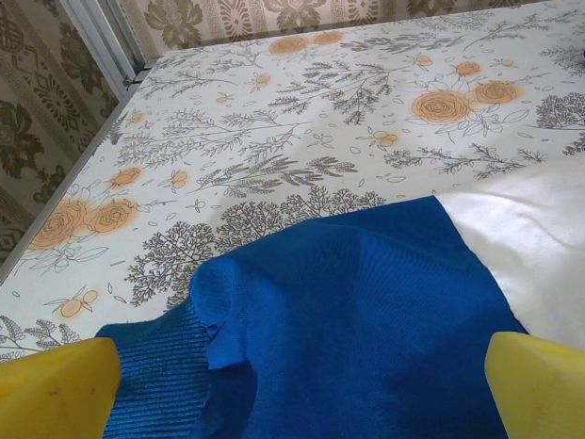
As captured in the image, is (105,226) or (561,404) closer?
(561,404)

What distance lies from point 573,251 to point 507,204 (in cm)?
3.6

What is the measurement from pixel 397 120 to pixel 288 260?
6.40 inches

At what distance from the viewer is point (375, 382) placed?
0.13m

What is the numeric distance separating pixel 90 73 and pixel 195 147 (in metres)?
0.23

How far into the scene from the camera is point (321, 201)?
0.22m

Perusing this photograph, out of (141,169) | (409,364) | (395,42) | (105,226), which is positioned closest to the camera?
(409,364)

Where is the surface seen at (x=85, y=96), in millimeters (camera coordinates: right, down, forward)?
(-229, -136, 403)

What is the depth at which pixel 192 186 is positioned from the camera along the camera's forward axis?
25.2 centimetres

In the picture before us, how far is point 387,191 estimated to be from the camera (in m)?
0.22

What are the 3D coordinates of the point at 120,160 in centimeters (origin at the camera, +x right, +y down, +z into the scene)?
(-13.6, -4.6, 28.8)

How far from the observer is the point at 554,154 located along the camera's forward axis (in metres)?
0.21

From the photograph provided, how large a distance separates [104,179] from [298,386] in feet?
0.75

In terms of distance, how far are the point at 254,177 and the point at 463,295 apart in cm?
14.8

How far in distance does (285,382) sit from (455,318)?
0.07 metres

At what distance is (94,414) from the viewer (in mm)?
86

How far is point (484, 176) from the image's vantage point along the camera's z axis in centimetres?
21.2

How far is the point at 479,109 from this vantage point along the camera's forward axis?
253mm

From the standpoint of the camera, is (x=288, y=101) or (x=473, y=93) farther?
(x=288, y=101)

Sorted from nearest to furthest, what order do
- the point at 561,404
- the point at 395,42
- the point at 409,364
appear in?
the point at 561,404 → the point at 409,364 → the point at 395,42

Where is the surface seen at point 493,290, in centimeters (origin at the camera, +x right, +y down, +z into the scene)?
(8.5, 3.0, 15.3)

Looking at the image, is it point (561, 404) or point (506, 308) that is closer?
point (561, 404)

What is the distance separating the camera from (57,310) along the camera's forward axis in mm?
203
